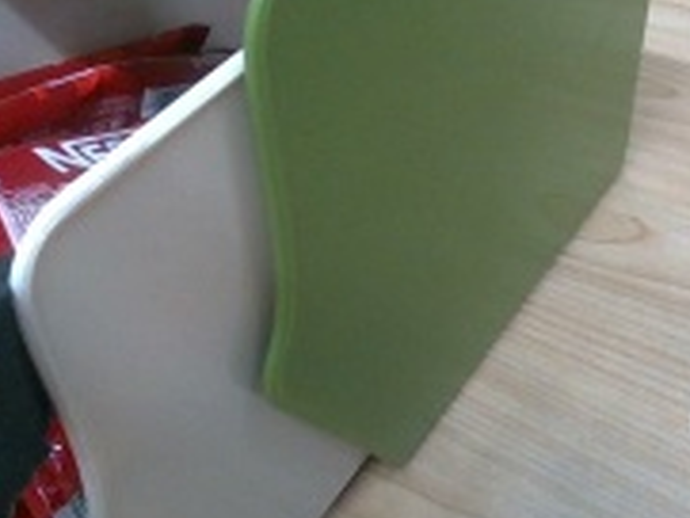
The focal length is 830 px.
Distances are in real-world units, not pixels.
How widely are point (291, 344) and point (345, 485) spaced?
0.267ft

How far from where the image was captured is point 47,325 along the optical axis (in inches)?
3.17

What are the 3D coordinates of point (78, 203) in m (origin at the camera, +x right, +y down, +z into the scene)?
(-0.025, -0.005, 0.077)

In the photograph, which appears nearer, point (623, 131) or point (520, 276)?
point (520, 276)

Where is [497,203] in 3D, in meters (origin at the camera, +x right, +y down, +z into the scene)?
(0.031, -0.011, 0.174)

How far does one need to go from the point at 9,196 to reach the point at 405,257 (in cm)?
7.2

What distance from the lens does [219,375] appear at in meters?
0.109

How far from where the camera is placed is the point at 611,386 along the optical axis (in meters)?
0.199

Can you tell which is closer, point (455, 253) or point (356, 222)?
point (356, 222)

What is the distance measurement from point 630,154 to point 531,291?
6.6cm

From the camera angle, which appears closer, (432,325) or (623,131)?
(432,325)

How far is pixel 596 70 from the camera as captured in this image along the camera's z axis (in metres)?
0.195

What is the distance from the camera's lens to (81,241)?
0.079 meters

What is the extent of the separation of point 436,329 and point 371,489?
42 millimetres

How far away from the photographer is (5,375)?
0.253ft

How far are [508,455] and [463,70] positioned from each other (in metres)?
0.093

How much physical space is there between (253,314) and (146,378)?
2.8 cm

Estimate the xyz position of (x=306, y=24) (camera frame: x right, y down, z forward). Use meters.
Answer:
(-0.005, -0.028, 0.100)

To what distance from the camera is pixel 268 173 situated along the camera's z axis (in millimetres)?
97

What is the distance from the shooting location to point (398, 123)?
0.127m

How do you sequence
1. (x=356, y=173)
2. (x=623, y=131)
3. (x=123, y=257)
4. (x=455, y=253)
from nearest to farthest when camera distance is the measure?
(x=123, y=257) → (x=356, y=173) → (x=455, y=253) → (x=623, y=131)

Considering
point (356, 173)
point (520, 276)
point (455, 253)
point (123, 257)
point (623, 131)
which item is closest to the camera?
point (123, 257)

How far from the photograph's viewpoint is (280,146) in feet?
0.306
